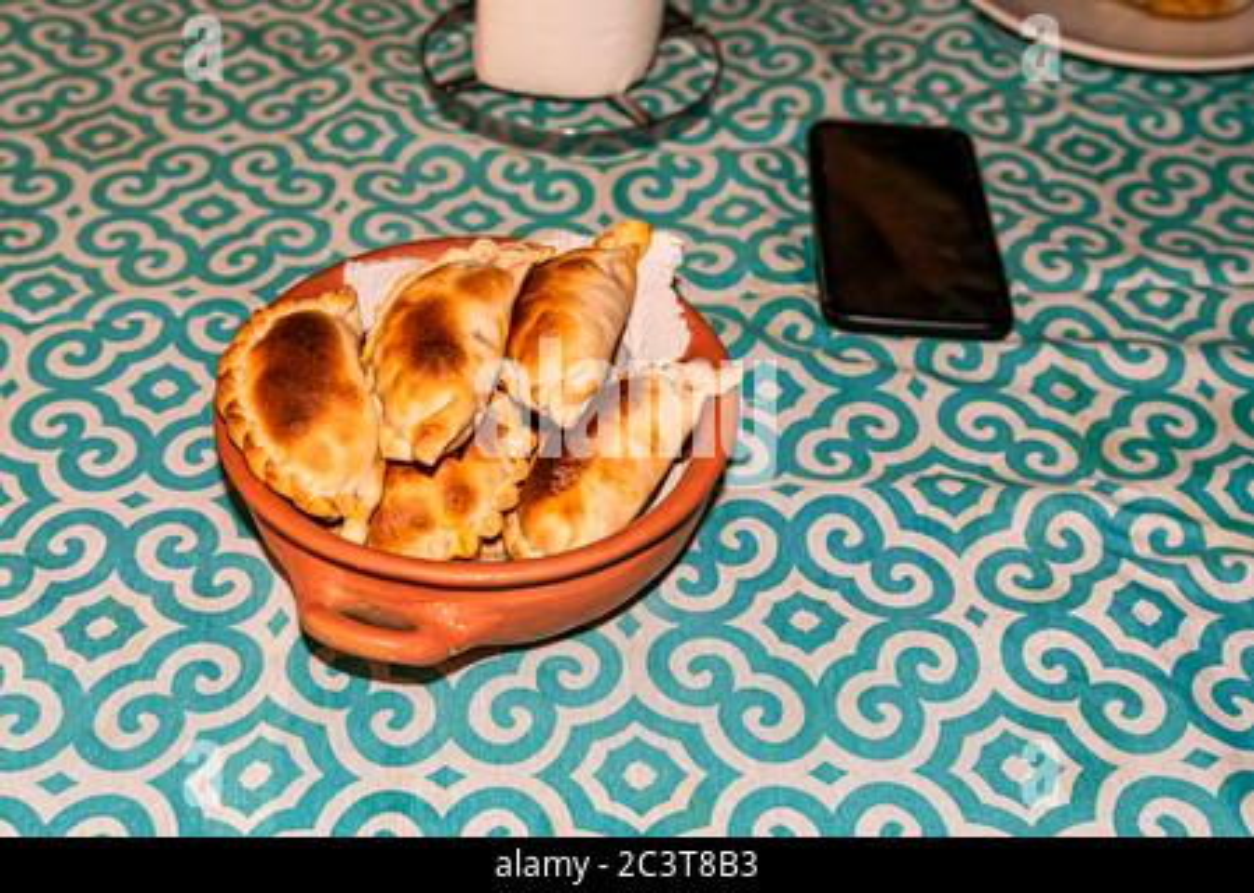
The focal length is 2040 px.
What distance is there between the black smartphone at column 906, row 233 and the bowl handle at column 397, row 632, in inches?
13.4 inches
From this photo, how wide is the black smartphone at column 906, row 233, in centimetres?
8.2 centimetres
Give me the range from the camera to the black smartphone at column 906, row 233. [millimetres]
897 millimetres
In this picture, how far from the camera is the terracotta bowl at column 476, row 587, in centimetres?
64.8 centimetres
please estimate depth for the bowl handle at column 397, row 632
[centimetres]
66.9 centimetres
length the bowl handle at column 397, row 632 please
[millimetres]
58 millimetres
